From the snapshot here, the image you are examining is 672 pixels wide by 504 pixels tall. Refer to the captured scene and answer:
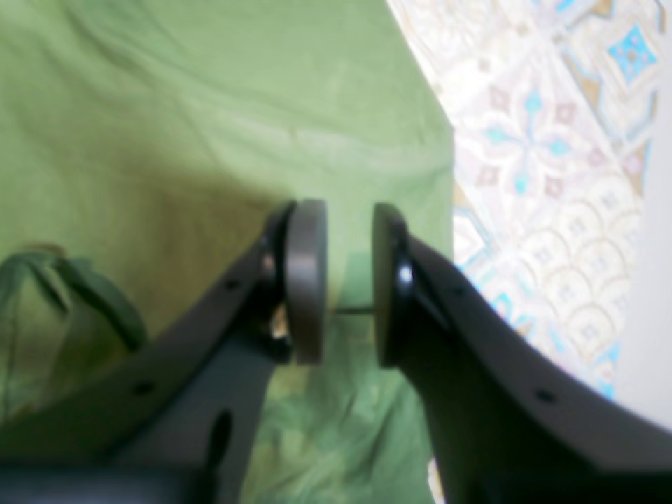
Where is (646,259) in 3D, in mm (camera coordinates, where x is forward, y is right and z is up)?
(238, 196, -5)

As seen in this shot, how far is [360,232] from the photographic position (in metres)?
0.194

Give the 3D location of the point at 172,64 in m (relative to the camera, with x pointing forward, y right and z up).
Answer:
(0.192, -0.081, 0.093)

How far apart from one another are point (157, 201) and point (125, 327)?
6.0cm

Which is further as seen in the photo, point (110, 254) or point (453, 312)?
point (110, 254)

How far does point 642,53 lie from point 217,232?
278mm

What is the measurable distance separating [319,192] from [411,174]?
0.057 m

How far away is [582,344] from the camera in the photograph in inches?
9.18

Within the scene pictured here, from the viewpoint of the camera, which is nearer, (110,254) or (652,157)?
(110,254)

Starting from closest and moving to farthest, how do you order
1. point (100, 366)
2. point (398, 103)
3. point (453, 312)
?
point (453, 312), point (100, 366), point (398, 103)

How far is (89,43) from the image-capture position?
0.620 ft

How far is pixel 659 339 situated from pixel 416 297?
248 millimetres

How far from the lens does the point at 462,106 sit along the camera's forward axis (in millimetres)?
220

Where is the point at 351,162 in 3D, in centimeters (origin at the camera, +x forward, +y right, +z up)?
(20.0, 0.8, 4.7)

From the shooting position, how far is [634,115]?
0.235 meters

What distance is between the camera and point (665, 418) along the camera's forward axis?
24.2 centimetres

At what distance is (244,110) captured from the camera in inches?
7.61

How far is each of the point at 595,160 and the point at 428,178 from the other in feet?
0.356

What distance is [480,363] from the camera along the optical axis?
63 millimetres

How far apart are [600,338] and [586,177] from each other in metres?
0.100

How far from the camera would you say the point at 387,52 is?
21.3 cm

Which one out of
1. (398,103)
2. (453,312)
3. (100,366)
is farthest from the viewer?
(398,103)

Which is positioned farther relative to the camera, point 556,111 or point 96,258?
point 556,111
